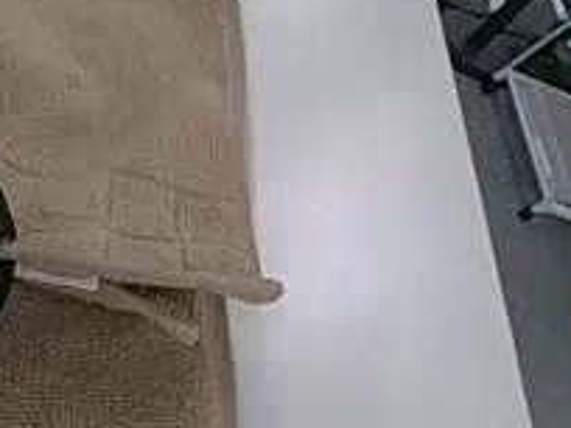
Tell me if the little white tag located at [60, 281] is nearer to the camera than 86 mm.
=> No.
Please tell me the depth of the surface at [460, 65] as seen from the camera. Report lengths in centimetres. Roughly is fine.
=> 215 cm from the camera.
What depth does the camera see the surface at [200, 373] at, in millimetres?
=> The depth is 232 mm.
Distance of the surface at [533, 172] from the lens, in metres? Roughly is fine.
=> 1.97 m.
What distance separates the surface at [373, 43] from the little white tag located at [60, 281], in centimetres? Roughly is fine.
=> My estimate is 30 cm.
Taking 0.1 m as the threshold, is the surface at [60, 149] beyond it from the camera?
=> Yes.
